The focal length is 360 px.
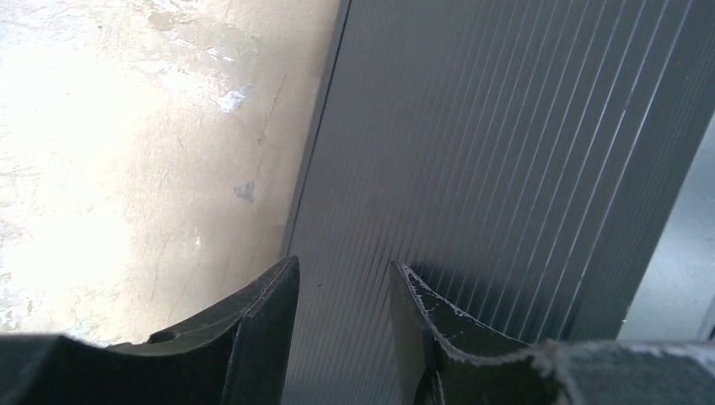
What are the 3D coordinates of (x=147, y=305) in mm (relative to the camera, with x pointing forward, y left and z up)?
(276, 164, -78)

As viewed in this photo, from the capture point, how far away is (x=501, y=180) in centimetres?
13.4

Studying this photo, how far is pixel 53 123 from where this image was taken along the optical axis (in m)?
0.217

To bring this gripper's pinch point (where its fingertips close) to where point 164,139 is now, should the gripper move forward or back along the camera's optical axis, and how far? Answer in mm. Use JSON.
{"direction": "forward", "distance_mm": 101}

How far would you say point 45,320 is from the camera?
0.244 meters

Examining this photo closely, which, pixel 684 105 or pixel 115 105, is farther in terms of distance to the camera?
pixel 115 105

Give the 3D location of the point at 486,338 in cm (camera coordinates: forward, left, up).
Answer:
(7.1, -2.4, -2.7)

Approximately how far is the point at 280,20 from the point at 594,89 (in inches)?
8.82

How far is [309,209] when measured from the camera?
23.1 cm

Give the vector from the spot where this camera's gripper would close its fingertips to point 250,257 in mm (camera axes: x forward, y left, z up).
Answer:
(159, 87, -21)

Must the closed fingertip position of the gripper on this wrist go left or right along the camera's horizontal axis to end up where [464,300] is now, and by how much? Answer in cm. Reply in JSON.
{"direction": "right", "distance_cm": 4.6}

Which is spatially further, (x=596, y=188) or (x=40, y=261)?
(x=40, y=261)

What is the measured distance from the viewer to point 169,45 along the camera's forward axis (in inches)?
9.26

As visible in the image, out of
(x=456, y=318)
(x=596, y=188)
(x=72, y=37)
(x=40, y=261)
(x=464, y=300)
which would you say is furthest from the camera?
(x=40, y=261)

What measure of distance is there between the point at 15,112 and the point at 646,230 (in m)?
0.304

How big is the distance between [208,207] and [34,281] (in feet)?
0.379

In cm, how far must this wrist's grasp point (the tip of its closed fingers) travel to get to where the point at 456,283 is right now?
4.5

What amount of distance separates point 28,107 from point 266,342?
0.224 meters

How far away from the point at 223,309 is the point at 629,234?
11.3 centimetres

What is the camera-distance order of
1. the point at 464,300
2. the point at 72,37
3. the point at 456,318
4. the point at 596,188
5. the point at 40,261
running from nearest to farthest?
the point at 456,318, the point at 596,188, the point at 464,300, the point at 72,37, the point at 40,261

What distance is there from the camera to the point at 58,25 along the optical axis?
0.675 feet

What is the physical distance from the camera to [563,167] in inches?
4.63

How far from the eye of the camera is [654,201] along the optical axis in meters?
0.099

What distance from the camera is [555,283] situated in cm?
11.6

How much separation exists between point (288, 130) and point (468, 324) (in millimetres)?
243

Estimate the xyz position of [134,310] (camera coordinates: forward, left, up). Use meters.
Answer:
(0.272, 0.172, -0.080)

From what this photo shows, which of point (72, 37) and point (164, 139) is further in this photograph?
point (164, 139)
